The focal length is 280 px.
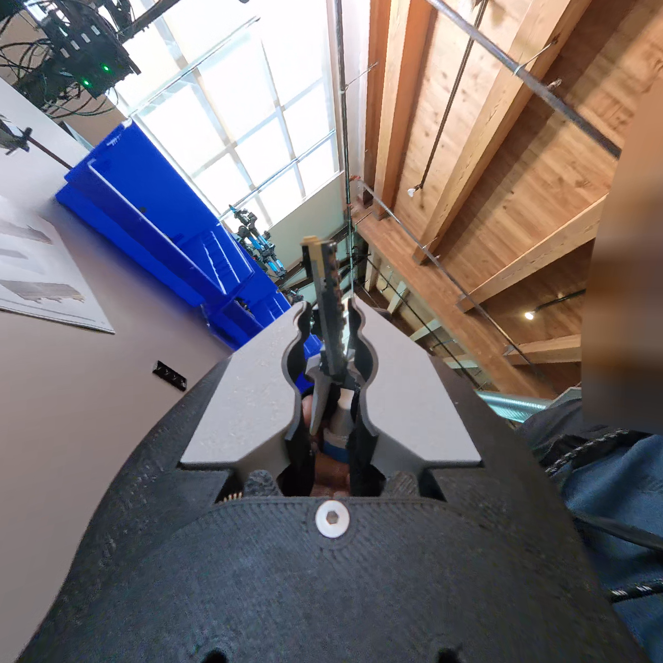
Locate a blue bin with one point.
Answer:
(161,229)

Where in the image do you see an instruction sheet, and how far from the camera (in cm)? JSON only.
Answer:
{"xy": [36, 280], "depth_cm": 18.8}

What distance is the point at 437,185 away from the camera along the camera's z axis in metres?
3.922

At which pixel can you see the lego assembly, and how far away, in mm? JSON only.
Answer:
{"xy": [325, 287], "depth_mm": 132}

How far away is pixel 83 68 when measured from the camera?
0.958 meters

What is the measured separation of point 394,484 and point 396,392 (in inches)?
1.08

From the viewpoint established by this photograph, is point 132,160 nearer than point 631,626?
No

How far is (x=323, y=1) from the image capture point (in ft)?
8.234

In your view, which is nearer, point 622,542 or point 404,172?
point 622,542

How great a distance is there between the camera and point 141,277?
1.102 feet

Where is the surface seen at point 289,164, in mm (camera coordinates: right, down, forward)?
(-573, -2267, 3769)

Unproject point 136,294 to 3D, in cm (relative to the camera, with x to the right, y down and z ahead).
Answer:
(-20.8, -4.0, 29.7)

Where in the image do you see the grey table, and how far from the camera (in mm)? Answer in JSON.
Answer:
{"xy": [71, 376], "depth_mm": 161}

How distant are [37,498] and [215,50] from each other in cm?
333.2

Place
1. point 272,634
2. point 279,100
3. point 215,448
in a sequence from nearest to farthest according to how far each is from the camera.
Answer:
point 272,634
point 215,448
point 279,100

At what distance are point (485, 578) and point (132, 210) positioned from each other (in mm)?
396

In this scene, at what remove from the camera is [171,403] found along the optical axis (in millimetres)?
224

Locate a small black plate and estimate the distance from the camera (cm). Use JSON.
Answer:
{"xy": [170, 375], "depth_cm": 24.3}

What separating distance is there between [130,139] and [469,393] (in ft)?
2.128

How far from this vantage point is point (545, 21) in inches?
66.90

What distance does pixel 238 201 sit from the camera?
3.743 meters

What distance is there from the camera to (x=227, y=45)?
235.5 centimetres
